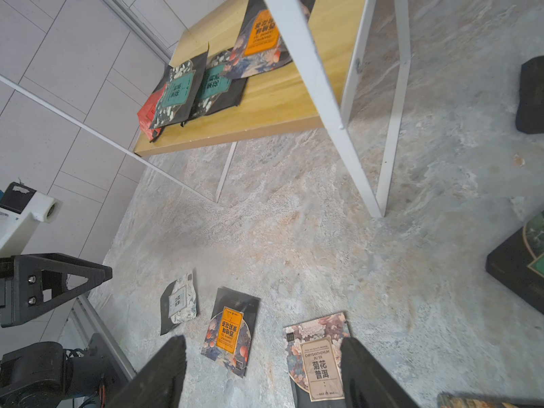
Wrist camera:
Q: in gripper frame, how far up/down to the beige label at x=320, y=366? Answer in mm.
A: The up/down offset of the beige label at x=320, y=366 from the tool axis, in gripper coordinates, is 150 millimeters down.
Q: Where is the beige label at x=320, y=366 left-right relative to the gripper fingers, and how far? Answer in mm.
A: 60 millimeters to the right to line up with the beige label at x=320, y=366.
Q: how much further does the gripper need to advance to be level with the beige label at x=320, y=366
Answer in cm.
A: That'd be 8.7 centimeters.
